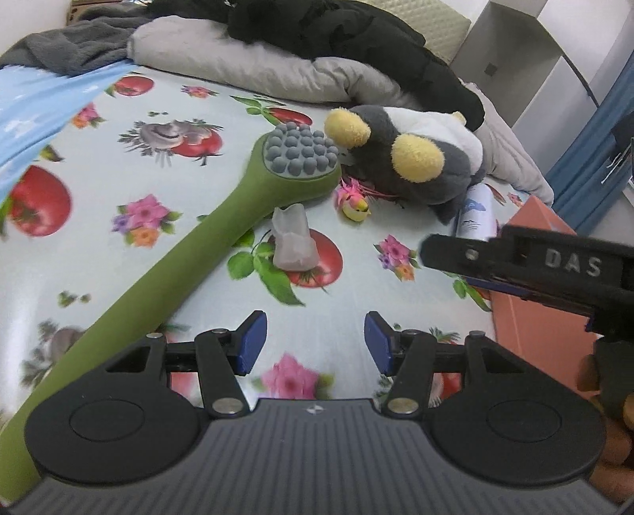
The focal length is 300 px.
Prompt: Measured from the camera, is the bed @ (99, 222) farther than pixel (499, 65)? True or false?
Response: False.

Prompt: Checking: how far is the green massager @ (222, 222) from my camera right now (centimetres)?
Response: Approx. 22.3 centimeters.

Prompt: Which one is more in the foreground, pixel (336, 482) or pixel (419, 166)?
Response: Pixel (336, 482).

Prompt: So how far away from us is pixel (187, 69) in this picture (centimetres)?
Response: Approx. 40.1 centimeters.

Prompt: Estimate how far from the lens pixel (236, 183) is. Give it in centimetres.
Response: Approx. 29.2 centimeters.

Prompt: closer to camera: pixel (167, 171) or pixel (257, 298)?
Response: Pixel (257, 298).

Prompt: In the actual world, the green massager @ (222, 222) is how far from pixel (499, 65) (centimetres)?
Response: Approx. 237.7 centimeters.

